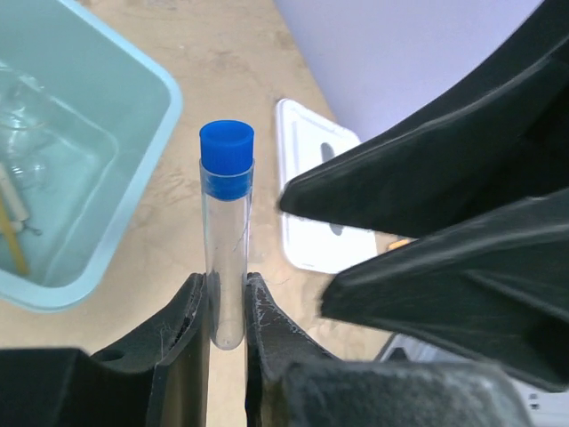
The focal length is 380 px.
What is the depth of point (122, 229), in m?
0.257
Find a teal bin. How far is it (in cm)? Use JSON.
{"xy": [114, 92], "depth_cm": 34.1}
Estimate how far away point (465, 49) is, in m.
0.580
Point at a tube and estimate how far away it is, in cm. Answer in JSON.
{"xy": [226, 135], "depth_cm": 8.6}
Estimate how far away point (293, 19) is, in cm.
74.5
